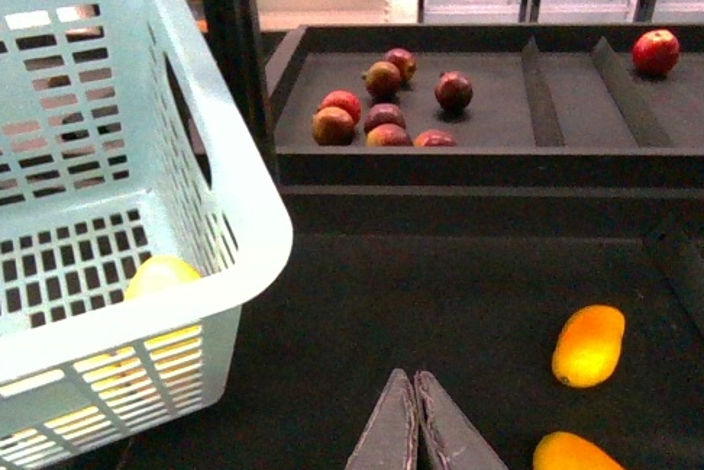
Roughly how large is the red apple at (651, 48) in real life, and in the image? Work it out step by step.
True size ≈ 9.4 cm
Endpoints: (640, 37), (671, 68)
Apparent size = √((671 - 640)² + (68 - 37)²) = 44 px
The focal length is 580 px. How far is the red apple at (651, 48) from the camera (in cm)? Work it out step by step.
Depth = focal length · true size / apparent size = 580 · 9.4 / 44 = 123.9 cm
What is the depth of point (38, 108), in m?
0.394
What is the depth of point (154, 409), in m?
0.316
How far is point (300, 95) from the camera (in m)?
1.187
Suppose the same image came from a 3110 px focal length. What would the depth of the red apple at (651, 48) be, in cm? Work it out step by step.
Depth = focal length · true size / apparent size = 3110 · 9.4 / 44 = 664.4 cm
